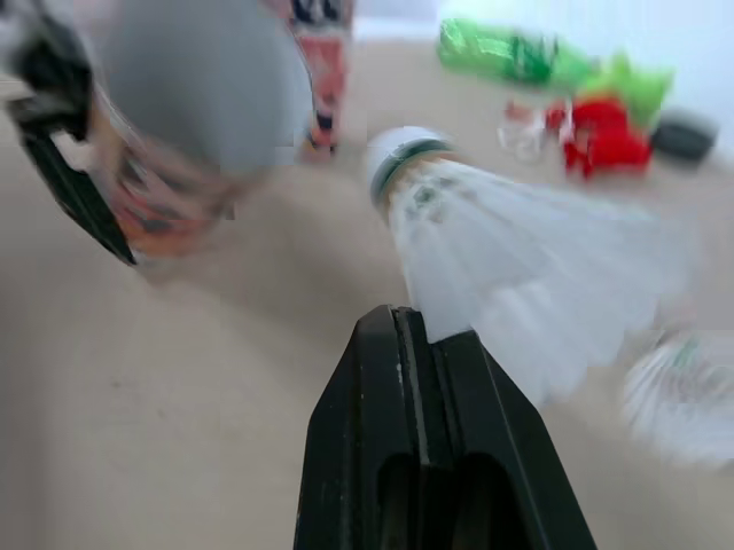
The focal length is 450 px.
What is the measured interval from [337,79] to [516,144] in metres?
0.21

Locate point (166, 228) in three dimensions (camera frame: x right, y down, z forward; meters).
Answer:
(-0.100, -0.023, 0.218)

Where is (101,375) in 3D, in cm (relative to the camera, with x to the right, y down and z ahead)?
(-12.6, 4.7, 20.7)

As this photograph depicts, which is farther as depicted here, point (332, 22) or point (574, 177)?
point (574, 177)

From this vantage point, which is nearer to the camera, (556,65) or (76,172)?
(76,172)

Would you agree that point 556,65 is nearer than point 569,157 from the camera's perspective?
No

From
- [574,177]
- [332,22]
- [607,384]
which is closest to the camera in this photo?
[607,384]

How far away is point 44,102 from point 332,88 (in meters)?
0.20

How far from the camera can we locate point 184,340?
0.23m

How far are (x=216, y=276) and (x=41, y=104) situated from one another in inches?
4.71

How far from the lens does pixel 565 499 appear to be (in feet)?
0.18

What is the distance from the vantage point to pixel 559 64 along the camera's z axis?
0.63 metres

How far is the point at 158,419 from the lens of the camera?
0.19 meters

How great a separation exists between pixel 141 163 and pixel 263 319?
103mm

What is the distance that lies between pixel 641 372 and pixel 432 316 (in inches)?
8.88

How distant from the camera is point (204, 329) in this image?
0.771 feet

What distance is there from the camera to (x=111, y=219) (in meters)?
0.23

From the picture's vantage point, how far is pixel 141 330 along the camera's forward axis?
229mm

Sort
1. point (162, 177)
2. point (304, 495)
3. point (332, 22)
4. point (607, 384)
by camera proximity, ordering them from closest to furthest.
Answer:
point (304, 495)
point (162, 177)
point (607, 384)
point (332, 22)

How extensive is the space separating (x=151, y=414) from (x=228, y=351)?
0.05 meters

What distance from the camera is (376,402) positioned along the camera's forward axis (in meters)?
0.06

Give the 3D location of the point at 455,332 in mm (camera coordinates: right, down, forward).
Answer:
(15, 10, 78)

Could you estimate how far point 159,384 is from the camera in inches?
8.16
